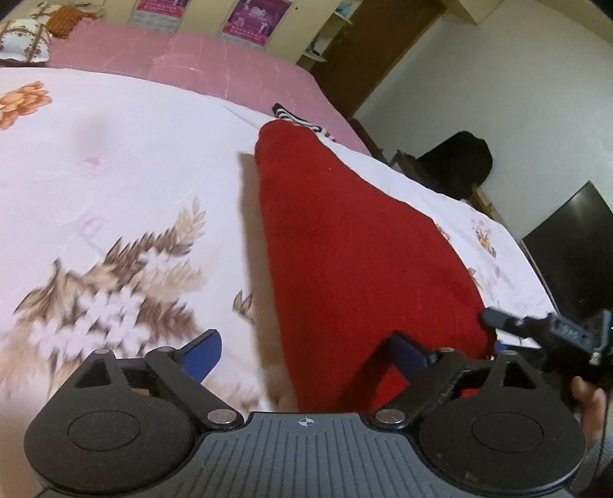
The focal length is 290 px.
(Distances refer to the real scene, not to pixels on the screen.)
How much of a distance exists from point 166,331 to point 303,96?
4.505ft

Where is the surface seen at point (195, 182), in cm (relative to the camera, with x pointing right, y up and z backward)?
(-8.5, 6.4, -20.3)

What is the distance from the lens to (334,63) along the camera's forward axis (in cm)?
248.4

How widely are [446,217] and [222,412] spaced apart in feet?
1.782

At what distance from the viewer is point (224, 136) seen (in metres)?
0.257

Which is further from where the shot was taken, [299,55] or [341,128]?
[299,55]

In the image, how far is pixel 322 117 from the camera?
1.153 metres

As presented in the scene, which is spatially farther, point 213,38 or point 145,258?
point 213,38

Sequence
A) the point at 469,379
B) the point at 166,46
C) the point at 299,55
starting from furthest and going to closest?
the point at 299,55 → the point at 166,46 → the point at 469,379

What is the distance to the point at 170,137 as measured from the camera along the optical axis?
215mm

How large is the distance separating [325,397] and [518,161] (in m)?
2.452

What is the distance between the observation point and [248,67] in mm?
1109

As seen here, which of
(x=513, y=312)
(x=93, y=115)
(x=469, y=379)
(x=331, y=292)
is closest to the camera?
(x=469, y=379)

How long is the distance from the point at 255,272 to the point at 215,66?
1.159 metres

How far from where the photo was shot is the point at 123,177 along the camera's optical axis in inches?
6.64

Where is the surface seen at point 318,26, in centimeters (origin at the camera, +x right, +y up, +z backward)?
(9.9, 200.1, -177.9)

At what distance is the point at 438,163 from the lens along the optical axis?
2.173 m

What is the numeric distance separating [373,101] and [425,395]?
3.697 meters

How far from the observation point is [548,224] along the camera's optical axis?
1.358m

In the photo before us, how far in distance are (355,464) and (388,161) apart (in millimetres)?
3162

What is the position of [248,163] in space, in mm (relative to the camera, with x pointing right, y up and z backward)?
(-54, 95, -251)

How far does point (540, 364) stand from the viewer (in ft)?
0.589

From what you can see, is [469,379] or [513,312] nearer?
[469,379]
